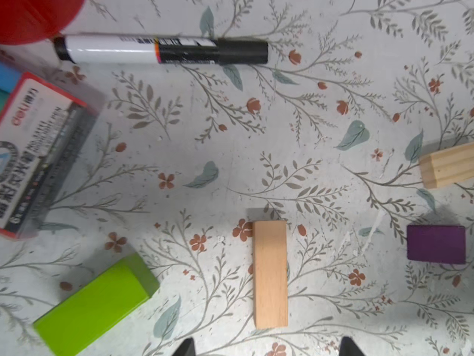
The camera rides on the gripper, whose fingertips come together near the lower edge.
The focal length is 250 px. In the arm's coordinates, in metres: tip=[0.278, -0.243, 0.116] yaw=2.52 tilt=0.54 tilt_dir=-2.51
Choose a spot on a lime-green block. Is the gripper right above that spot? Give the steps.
Lime-green block: pixel (77, 321)
Where the gripper would land: (239, 284)
Offset right in the image ≈ -0.100 m
Offset up in the image ≈ -0.010 m
Image right, in the arm's axes = (cos(yaw), sin(yaw)) = (cos(2.52), sin(2.52)) = (-0.813, 0.582)
Image up, in the arm's axes = (-sin(yaw), cos(yaw)) = (-0.582, -0.813)
Move = offset right × image right + offset up × image up = -0.100 × (-0.813, 0.582) + (-0.010) × (-0.582, -0.813) = (0.087, -0.050) m
New position = tip + move = (0.278, -0.243) + (0.087, -0.050) = (0.365, -0.293) m
Distance to move = √(0.087² + (-0.050)²) = 0.100 m
Lined up (within 0.02 m)? 0.100 ≥ 0.02, so no
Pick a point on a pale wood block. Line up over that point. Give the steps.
Pale wood block: pixel (456, 164)
Where the gripper would land: (239, 284)
Offset right in the image ≈ 0.189 m
Offset up in the image ≈ 0.093 m
Image right, in the arm's axes = (cos(yaw), sin(yaw)) = (cos(2.52), sin(2.52)) = (-0.813, 0.582)
Image up, in the arm's axes = (-sin(yaw), cos(yaw)) = (-0.582, -0.813)
Move = offset right × image right + offset up × image up = 0.189 × (-0.813, 0.582) + 0.093 × (-0.582, -0.813) = (-0.208, 0.034) m
New position = tip + move = (0.278, -0.243) + (-0.208, 0.034) = (0.070, -0.209) m
Distance to move = √((-0.208)² + 0.034²) = 0.211 m
Lined up before moving (within 0.02 m)? 0.211 ≥ 0.02, so no
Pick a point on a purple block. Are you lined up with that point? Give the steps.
Purple block: pixel (436, 243)
Where the gripper would land: (239, 284)
Offset right in the image ≈ 0.166 m
Offset up in the image ≈ 0.028 m
Image right, in the arm's axes = (cos(yaw), sin(yaw)) = (cos(2.52), sin(2.52)) = (-0.813, 0.582)
Image up, in the arm's axes = (-sin(yaw), cos(yaw)) = (-0.582, -0.813)
Move = offset right × image right + offset up × image up = 0.166 × (-0.813, 0.582) + 0.028 × (-0.582, -0.813) = (-0.151, 0.074) m
New position = tip + move = (0.278, -0.243) + (-0.151, 0.074) = (0.127, -0.169) m
Distance to move = √((-0.151)² + 0.074²) = 0.168 m
Lined up (within 0.02 m)? 0.168 ≥ 0.02, so no
